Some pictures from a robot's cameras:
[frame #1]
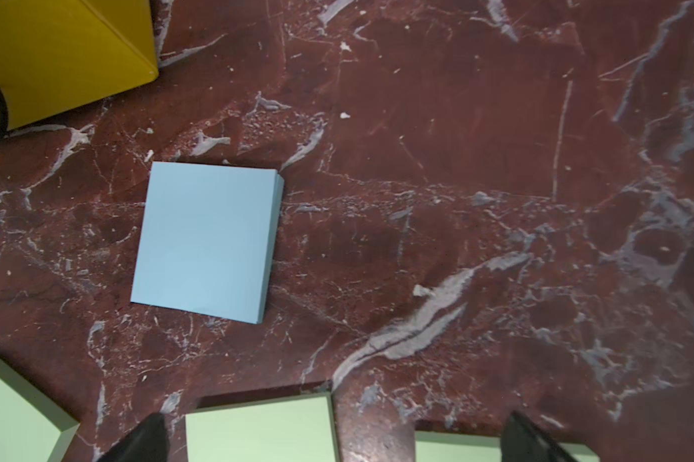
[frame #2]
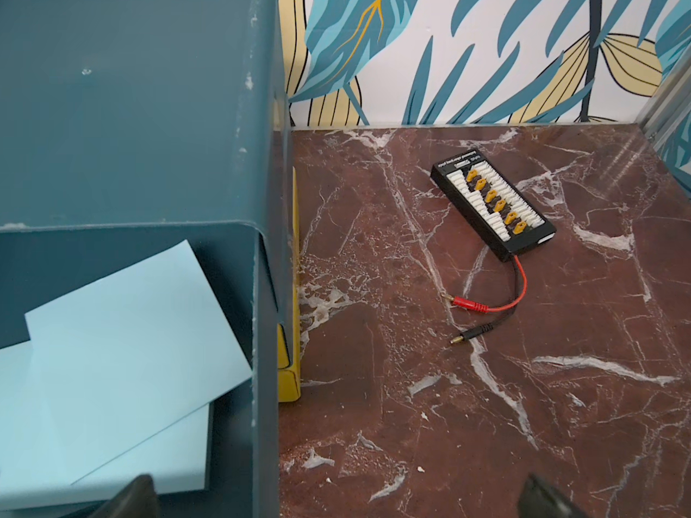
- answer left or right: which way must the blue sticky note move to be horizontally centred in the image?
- right
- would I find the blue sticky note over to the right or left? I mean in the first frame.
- left
